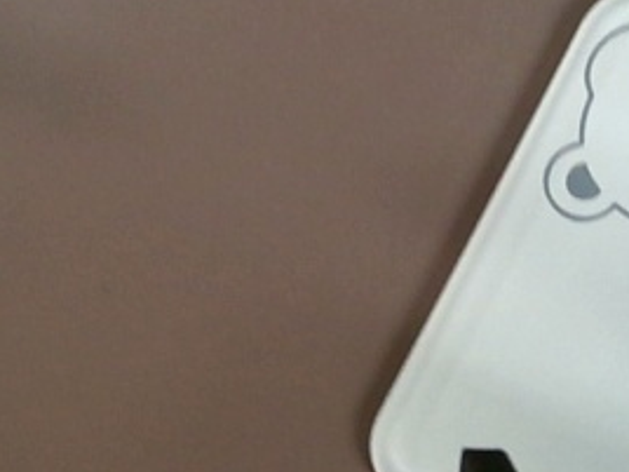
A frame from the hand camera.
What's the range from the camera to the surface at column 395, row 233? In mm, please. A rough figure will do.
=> ~426 millimeters.
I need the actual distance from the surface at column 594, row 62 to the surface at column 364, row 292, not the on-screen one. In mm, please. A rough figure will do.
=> ~146 millimeters.
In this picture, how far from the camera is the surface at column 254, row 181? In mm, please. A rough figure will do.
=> ~422 millimeters.
